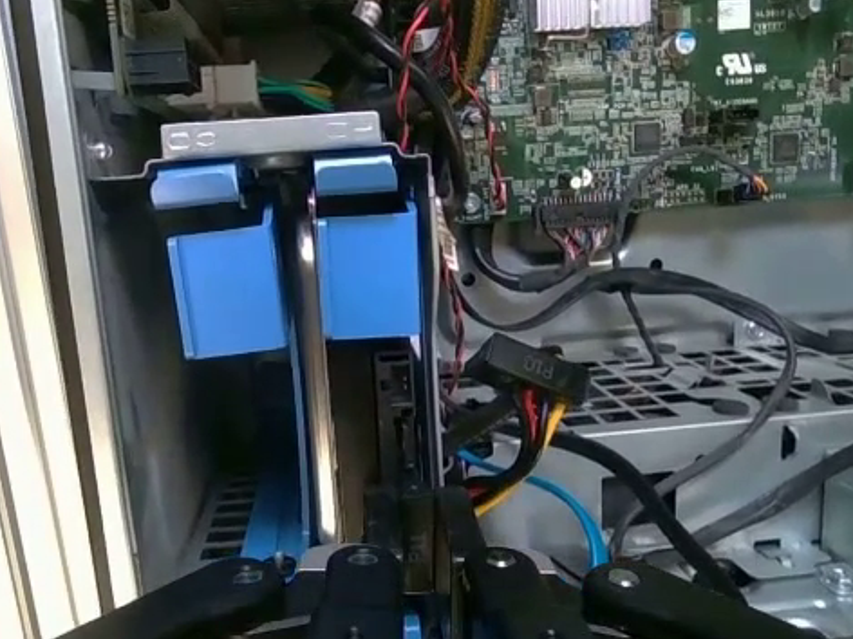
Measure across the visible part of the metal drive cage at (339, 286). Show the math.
Actual span ≈ 5.4 cm
Endpoints: (205, 360), (432, 236)
Apparent span = sqrt((432 - 205)^2 + (360 - 236)^2) = 259 px
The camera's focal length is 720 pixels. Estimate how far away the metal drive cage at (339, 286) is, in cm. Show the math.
Distance = focal length * actual span / apparent span = 720 * 5.4 / 259 = 15.0 cm
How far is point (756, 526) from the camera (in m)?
0.227
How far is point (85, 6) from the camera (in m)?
0.148
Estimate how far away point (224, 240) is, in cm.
14.7
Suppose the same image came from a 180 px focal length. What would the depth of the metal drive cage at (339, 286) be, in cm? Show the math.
Distance = focal length * actual span / apparent span = 180 * 5.4 / 259 = 3.8 cm
